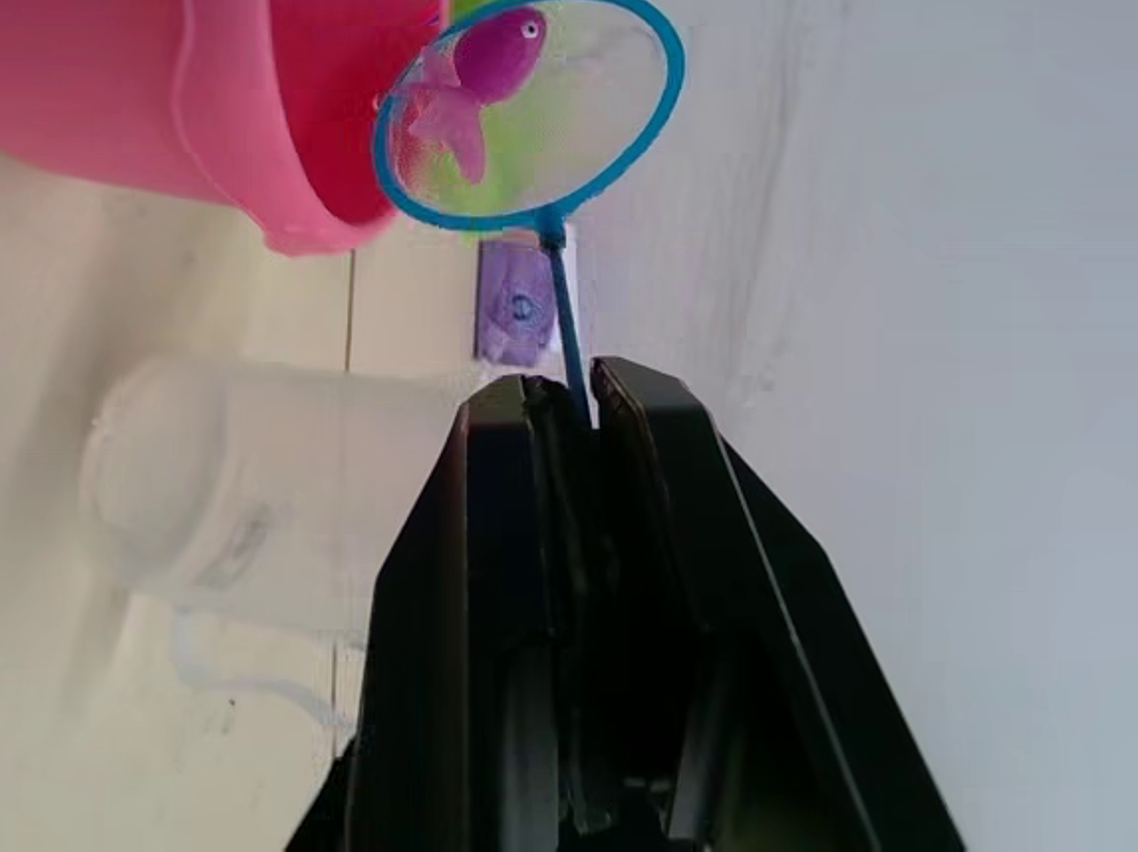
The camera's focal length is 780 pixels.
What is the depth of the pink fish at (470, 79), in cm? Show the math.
Real span ~ 2.2 cm
Endpoints: (421, 56), (509, 98)
Apparent span = sqrt((509 - 421)**2 + (98 - 56)**2) = 98 px
Depth = focal length * real span / apparent span = 780 * 2.2 / 98 = 17.5 cm
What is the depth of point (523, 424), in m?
0.074
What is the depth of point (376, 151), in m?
0.165
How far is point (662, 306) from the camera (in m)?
0.754
